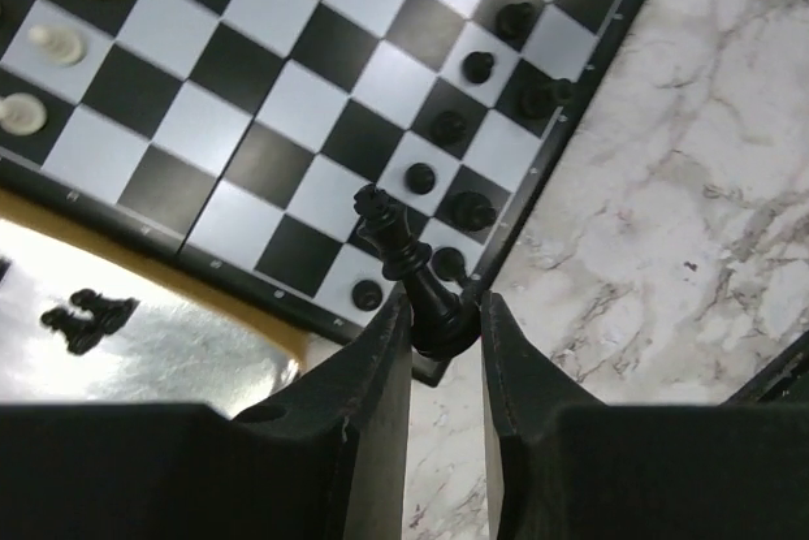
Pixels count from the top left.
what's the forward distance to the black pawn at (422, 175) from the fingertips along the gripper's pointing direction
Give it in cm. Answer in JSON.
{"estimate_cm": 12.0}
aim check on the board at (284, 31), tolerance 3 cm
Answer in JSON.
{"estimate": false}
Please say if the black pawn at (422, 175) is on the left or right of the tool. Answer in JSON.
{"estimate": "left"}
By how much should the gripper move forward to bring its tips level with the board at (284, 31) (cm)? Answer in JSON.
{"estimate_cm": 15.6}
